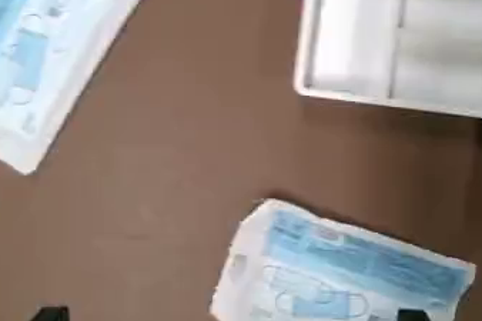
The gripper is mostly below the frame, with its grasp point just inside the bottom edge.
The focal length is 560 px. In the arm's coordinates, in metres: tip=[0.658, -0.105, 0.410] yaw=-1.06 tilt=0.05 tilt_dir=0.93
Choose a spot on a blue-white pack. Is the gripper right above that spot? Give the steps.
Blue-white pack: at (338, 284)
Spot straight below the gripper: (273, 154)
Gap right in the picture ≈ 0.066 m
Gap up in the picture ≈ -0.131 m
Picture right, in the arm's axes = (cos(yaw), sin(yaw)) = (cos(-1.06), sin(-1.06)) = (0.489, -0.872)
Picture up, in the arm's axes = (-sin(yaw), cos(yaw)) = (0.872, 0.489)
Move = gap right × picture right + gap up × picture up = 0.066 × (0.489, -0.872) + (-0.131) × (0.872, 0.489) = (-0.082, -0.122) m
Target = tip + move = (0.658, -0.105) + (-0.082, -0.122) = (0.576, -0.227) m
Distance to move = √((-0.082)² + (-0.122)²) = 0.147 m
Lined up (within 0.02 m)? 0.147 ≥ 0.02, so no
